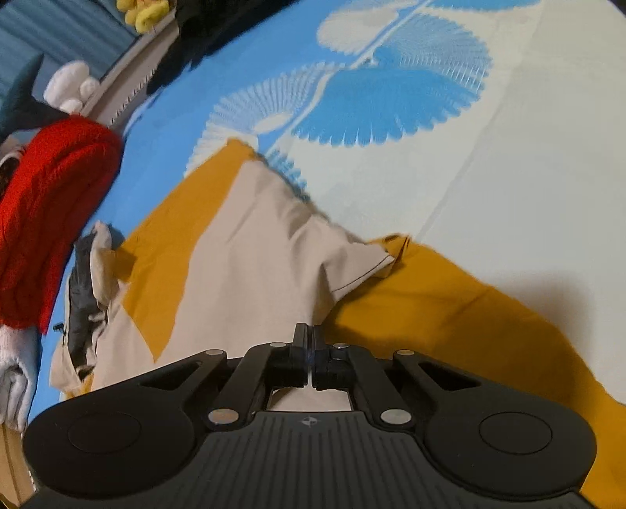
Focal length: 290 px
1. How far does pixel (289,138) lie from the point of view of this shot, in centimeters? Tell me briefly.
The estimated depth of pixel (289,138) from the camera is 27.8 centimeters.
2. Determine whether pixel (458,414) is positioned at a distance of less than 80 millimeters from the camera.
yep
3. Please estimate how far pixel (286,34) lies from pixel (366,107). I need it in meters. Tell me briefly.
Pixel (366,107) lies at a distance from pixel (286,34) of about 0.304 meters.
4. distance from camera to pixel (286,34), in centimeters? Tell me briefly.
The distance from the camera to pixel (286,34) is 39.3 centimeters.
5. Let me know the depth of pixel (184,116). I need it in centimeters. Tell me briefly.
From the viewpoint of this photo, pixel (184,116) is 44.6 centimeters away.
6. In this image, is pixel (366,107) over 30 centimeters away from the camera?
nope
